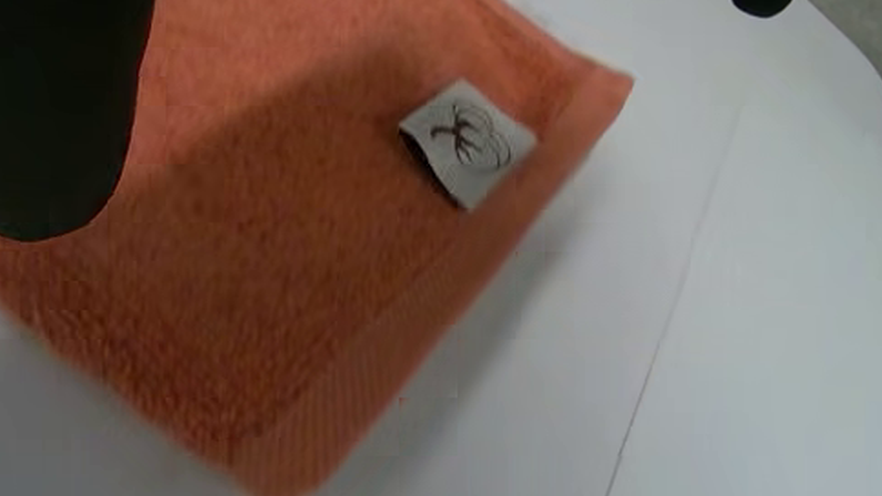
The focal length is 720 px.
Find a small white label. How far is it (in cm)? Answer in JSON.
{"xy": [469, 141], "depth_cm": 24.7}
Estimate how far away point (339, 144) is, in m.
0.216
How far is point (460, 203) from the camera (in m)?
0.230
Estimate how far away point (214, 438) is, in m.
0.151
